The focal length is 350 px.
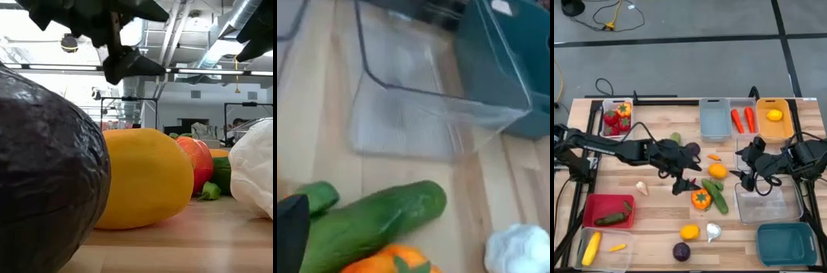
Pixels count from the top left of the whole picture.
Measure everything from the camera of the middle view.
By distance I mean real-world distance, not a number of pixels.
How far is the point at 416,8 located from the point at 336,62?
0.173 metres

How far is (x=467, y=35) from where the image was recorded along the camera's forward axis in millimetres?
470

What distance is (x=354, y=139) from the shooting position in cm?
33.1

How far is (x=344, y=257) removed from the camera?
0.767ft

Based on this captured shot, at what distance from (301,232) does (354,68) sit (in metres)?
0.314

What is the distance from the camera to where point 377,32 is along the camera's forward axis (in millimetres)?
450

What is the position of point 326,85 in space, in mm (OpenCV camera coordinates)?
(-90, -53, 361)

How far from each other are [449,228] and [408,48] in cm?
24.6

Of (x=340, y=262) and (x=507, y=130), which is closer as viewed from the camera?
(x=340, y=262)

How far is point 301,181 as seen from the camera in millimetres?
286

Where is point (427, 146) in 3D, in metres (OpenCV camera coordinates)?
(0.013, 0.010, 0.338)

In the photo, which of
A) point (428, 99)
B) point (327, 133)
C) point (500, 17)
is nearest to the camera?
point (428, 99)

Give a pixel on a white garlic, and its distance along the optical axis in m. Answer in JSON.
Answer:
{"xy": [522, 256], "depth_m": 0.274}

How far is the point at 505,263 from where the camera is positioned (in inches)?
11.00

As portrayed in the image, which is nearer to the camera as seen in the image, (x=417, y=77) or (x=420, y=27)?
(x=417, y=77)

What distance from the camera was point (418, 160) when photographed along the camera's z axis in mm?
352

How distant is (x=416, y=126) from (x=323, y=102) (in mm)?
103

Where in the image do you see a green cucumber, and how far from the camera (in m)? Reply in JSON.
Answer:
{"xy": [367, 222], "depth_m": 0.250}

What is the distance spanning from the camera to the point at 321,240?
0.230m
